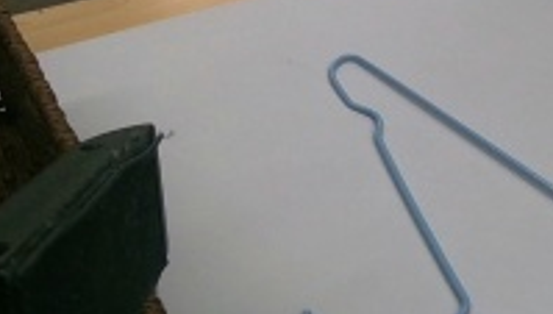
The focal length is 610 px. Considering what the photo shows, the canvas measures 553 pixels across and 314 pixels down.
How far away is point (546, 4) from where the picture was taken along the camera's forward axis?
49.6 centimetres

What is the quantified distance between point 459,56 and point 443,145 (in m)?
0.103

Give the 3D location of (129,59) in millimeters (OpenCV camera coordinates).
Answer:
(-101, -68, 434)

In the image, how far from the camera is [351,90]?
1.341 feet

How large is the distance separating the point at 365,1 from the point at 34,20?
26.6 centimetres

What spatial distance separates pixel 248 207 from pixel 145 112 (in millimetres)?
104

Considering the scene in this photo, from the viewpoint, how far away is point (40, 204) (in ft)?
0.247

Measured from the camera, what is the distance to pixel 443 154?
36.3 centimetres

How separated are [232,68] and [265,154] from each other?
0.091 m

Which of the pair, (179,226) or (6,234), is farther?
(179,226)

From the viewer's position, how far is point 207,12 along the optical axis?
0.480 meters

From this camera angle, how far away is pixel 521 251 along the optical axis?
1.013 feet

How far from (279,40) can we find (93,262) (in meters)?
0.389

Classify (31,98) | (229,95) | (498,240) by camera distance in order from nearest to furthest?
(31,98) → (498,240) → (229,95)

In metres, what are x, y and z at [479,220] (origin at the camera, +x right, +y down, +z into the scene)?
(0.112, 0.035, 0.324)

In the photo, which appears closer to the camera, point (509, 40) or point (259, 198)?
point (259, 198)

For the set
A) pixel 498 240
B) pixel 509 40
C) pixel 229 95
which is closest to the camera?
pixel 498 240

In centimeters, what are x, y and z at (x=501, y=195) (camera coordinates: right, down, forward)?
(13.0, 2.3, 33.7)

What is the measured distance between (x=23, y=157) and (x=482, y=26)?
0.342 metres

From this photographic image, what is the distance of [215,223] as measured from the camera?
32.7 centimetres

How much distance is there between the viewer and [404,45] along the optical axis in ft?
1.470

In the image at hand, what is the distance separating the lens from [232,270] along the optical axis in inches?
12.03

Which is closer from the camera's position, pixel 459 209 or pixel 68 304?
pixel 68 304
